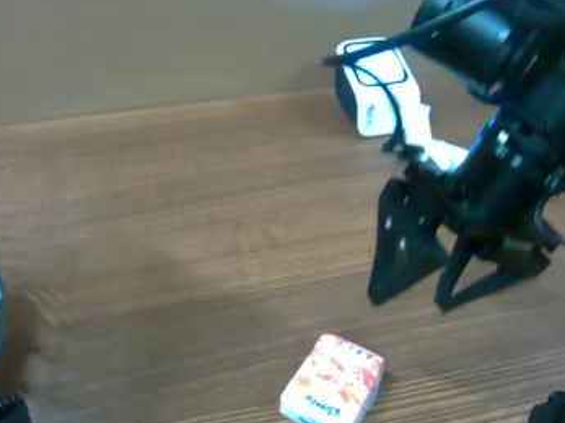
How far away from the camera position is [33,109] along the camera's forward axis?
74.3 cm

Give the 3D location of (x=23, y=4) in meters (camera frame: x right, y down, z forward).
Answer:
(-0.318, -0.255, 0.661)

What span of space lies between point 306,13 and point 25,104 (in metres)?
0.41

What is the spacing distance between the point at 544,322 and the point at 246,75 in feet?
1.72

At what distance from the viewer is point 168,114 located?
0.76 meters

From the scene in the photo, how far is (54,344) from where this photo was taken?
0.46 meters

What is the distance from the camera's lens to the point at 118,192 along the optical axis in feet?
2.04

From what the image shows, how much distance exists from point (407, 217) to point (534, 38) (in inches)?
5.01

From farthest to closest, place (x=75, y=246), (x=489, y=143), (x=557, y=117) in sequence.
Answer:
(x=75, y=246) > (x=489, y=143) > (x=557, y=117)

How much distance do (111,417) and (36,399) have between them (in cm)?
6.5

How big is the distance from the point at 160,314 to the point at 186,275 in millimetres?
52

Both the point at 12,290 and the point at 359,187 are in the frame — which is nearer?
the point at 12,290

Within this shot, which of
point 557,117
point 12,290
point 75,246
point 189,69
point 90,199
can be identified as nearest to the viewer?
point 557,117

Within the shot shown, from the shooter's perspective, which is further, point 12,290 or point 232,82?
point 232,82

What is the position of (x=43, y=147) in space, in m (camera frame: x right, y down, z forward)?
(-0.313, -0.084, 0.698)

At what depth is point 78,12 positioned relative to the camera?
681 mm

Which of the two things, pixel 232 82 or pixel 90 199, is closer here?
pixel 90 199

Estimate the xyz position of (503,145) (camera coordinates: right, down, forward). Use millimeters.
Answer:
(131, -39, 311)

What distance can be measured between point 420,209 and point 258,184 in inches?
12.40

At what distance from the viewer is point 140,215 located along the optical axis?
590 mm

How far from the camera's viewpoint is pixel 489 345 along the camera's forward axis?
1.472 feet

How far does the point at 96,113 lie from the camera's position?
0.76 meters

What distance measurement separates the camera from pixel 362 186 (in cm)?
62.7
